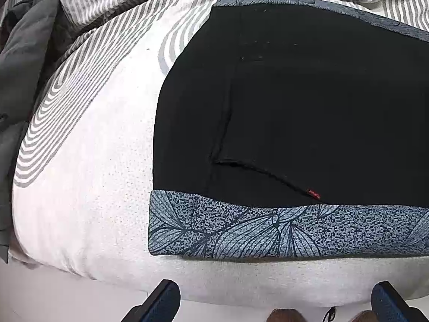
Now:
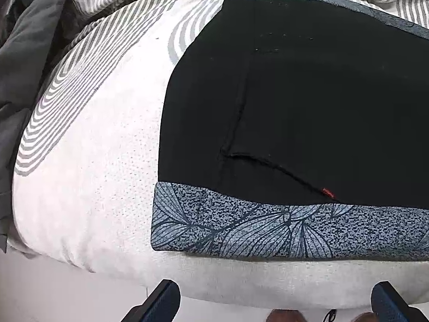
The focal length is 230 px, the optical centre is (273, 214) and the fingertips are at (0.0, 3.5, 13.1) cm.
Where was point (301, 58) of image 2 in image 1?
[285, 64]
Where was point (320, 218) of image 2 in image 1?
[307, 219]
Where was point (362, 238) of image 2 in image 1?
[349, 236]
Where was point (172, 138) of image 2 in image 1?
[163, 147]
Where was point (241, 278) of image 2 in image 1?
[234, 279]
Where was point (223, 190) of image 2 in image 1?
[213, 195]
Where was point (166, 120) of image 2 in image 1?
[158, 130]
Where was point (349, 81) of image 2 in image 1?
[334, 85]
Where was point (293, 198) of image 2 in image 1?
[281, 200]
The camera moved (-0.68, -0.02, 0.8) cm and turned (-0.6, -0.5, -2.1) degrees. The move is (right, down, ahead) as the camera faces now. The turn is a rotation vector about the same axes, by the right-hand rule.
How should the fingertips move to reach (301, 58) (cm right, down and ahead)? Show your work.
Match in image 1: (285, 64)
Lens distortion: too large to triangulate
Depth: about 17.3 cm
Right of the camera: about 2.5 cm
Down from the camera: about -14.2 cm
Offset = (right, down, depth) - fingertips = (2.5, -14.2, 17.3) - (0.0, 3.5, 13.1) = (2.5, -17.7, 4.2) cm
Between the fingers? no
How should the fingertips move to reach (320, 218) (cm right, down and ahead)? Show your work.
Match in image 1: (307, 219)
Lens distortion: small
Corrected for the turn = (307, 219) rotated by (0.6, 0.5, 2.1) degrees = (309, 218)
Shift in x = 309 - 320 = -11 px
Pixels from centre = 309 - 273 = 36 px
Depth = (focal length * move right - pixels from centre * move ahead) / shift = (230 * (-0.68) - 36 * 0.8) / (-11) = (-156.4 - 28.8) / (-11) = -185.2 / (-11) = 16.8 cm
Right of the camera = (x - centre x) * depth / focal length = (320 - 273) * 16.8 / 230 = 3.4 cm
Down from the camera = (y - centre y) * depth / focal length = (218 - 214) * 16.8 / 230 = 0.3 cm
Offset = (right, down, depth) - fingertips = (3.4, 0.3, 16.8) - (0.0, 3.5, 13.1) = (3.4, -3.2, 3.7) cm
Between the fingers? no
